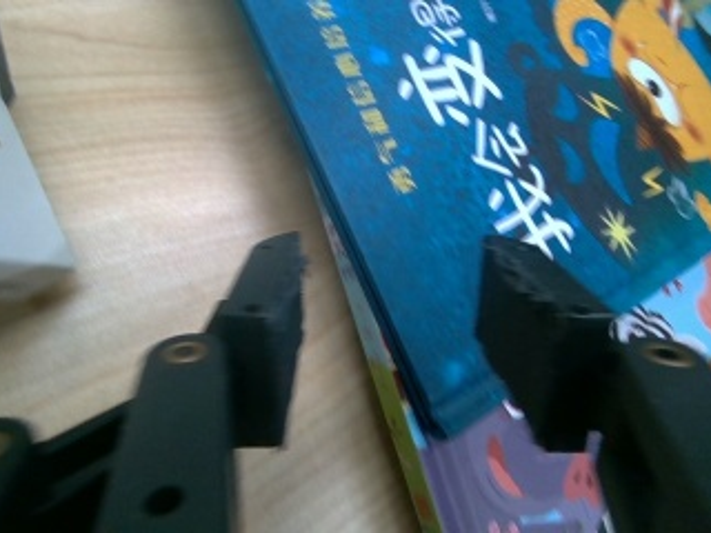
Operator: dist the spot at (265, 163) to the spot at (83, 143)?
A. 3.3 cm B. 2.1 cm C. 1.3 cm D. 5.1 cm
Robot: D.
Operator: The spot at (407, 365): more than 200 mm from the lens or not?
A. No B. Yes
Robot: A.
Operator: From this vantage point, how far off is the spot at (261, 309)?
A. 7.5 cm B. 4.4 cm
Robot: A.
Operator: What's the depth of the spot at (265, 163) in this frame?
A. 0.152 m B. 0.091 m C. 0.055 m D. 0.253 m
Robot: A.
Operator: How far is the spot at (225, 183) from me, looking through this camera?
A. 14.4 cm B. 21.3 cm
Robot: A.
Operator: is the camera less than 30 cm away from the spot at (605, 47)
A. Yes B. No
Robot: A.
